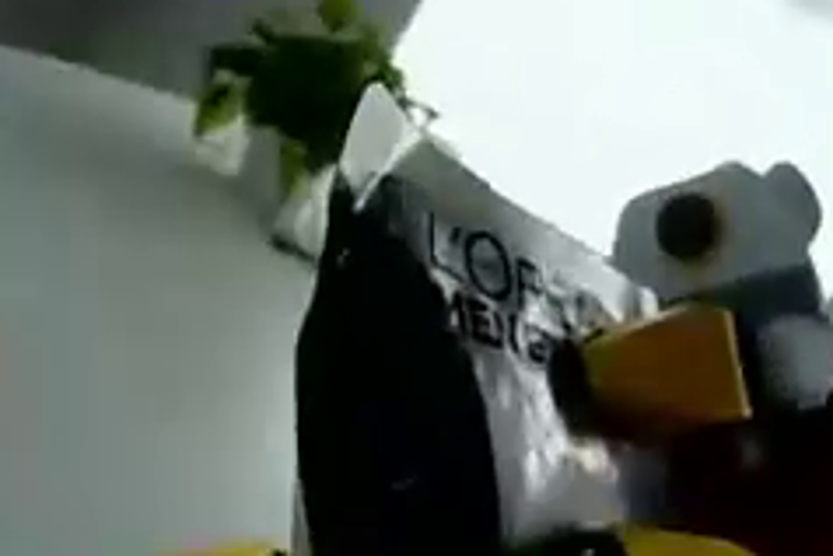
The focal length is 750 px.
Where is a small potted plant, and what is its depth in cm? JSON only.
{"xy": [299, 78], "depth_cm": 114.7}
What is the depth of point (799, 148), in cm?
232.1
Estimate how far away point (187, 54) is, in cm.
293.6
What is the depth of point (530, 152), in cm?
258.2
